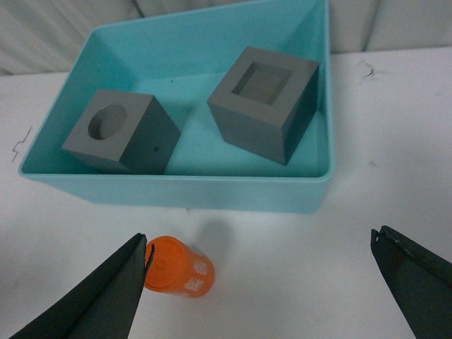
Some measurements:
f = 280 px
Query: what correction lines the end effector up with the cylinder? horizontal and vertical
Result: 1.9 inches to the left / 4.3 inches down
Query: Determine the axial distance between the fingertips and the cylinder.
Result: Roughly 3.2 inches
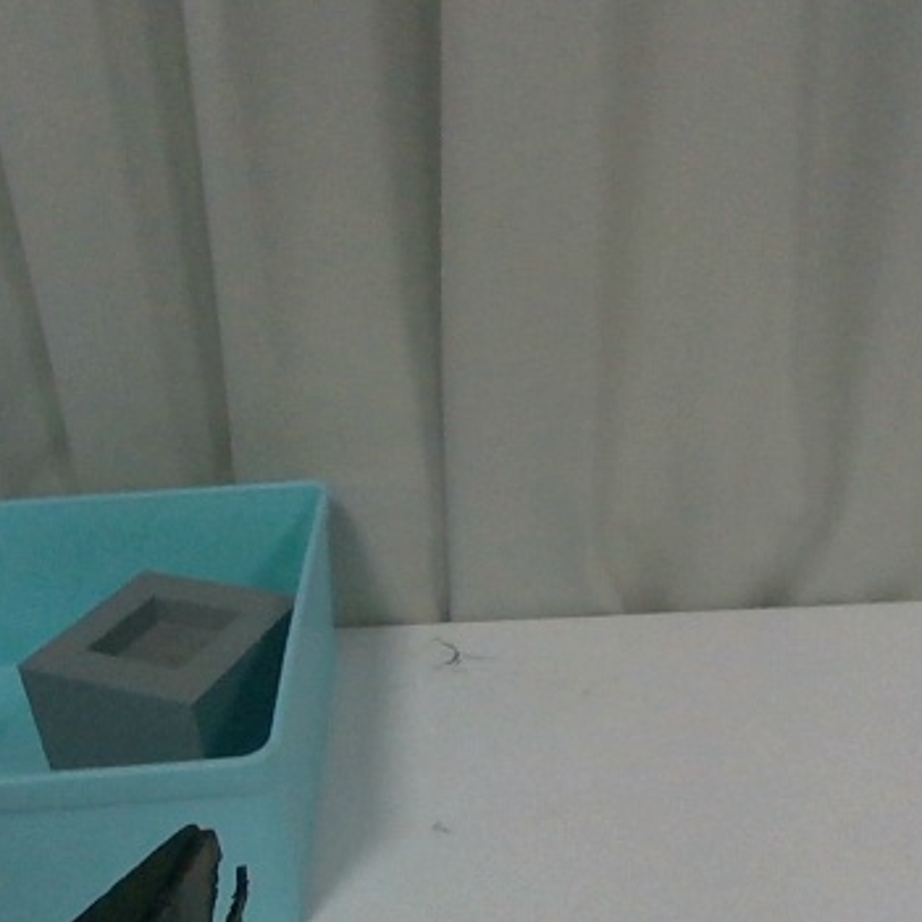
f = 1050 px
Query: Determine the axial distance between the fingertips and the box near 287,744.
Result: Roughly 9.2 inches
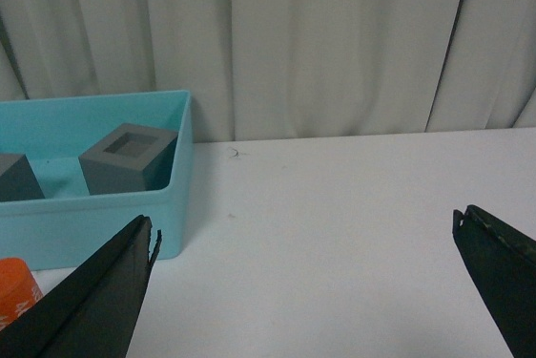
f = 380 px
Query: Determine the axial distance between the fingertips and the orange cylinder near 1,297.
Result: Roughly 4.3 inches
